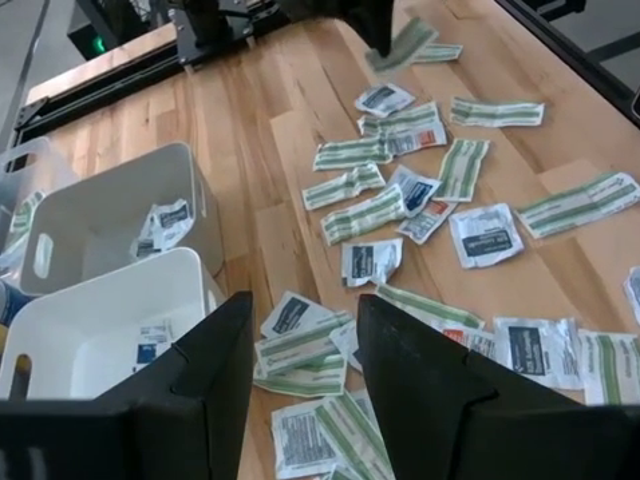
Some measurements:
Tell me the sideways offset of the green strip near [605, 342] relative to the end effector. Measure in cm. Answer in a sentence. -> Lining my fingers up with the green strip near [605, 342] takes a sideways move of 21.9 centimetres right.
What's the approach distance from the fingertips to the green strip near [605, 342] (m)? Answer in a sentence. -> Moving straight along its axis, the tool tip reaches the level of the green strip near [605, 342] after 0.159 metres.
